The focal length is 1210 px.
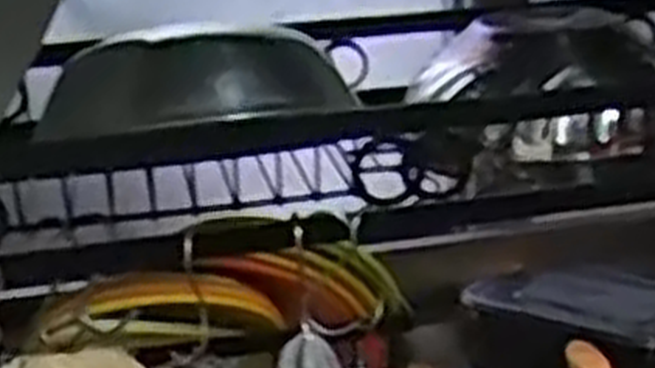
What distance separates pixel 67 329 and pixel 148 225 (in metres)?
0.072

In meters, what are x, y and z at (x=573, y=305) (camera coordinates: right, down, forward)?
(0.174, 0.085, 0.844)

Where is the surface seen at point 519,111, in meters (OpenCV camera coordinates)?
(0.096, -0.036, 0.600)

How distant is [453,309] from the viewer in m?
0.941

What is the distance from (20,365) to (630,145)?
329 millimetres

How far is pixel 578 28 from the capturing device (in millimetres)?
673

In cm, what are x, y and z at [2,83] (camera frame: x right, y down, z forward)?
(-19.0, -5.9, 72.2)

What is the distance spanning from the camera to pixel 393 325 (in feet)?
2.385

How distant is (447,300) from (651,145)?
0.329 m

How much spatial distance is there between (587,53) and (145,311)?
283 millimetres

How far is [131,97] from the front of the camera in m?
0.597

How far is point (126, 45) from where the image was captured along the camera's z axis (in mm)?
644

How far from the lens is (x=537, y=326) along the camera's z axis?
2.735 ft

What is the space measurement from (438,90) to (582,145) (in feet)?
0.323

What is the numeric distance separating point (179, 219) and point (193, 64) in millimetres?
82

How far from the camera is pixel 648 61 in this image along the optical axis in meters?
0.658

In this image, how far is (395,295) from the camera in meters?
0.737

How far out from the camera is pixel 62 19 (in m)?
0.927
